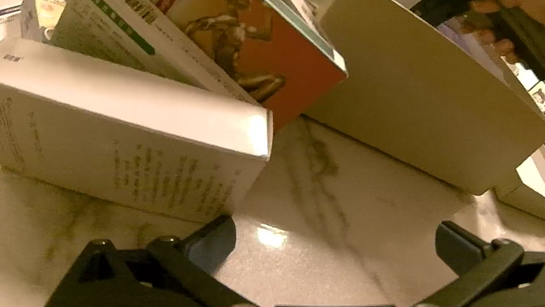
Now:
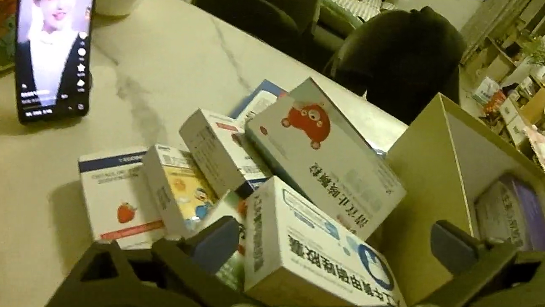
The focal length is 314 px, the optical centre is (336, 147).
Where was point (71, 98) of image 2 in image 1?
out of view
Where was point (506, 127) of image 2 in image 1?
hidden
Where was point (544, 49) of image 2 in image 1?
out of view
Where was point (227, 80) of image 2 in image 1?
out of view
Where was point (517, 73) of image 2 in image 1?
hidden
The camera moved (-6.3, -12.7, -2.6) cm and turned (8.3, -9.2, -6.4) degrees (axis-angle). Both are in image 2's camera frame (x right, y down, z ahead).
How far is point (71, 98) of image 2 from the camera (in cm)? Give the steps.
Same point in image 1: out of view, so can't triangulate
Estimated depth ≈ 20.1 cm
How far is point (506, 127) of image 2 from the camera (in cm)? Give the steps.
Same point in image 1: hidden, so can't triangulate
Estimated depth ≈ 319.7 cm
